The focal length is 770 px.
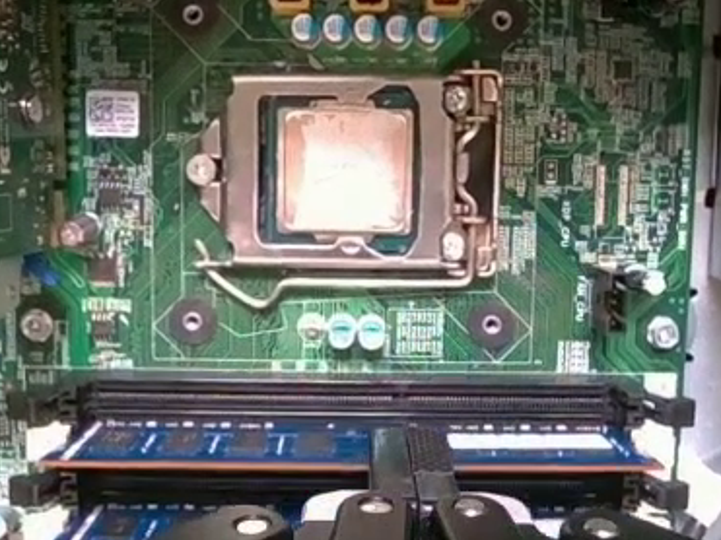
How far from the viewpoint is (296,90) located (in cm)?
18.3

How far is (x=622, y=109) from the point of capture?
7.48 inches

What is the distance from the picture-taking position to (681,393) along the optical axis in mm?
199

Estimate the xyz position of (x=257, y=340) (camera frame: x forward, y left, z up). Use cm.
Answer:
(19.3, 2.6, -1.8)

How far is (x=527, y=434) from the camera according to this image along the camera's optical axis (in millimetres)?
186

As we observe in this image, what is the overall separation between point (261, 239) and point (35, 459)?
2.84 inches

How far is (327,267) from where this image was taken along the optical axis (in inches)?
7.37

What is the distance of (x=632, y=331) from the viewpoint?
0.644 ft

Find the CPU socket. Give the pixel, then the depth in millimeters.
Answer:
(341, 171), 185 millimeters

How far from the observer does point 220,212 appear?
187mm

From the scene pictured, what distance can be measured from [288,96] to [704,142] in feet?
0.354

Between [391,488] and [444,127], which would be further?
[444,127]

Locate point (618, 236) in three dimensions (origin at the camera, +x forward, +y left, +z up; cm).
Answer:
(19.4, -6.5, 0.9)

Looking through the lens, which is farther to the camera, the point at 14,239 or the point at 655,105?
the point at 655,105

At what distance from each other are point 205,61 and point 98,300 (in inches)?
2.56

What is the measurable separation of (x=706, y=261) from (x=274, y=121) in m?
0.118

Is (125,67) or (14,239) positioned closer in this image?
(14,239)

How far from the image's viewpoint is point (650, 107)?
0.624ft
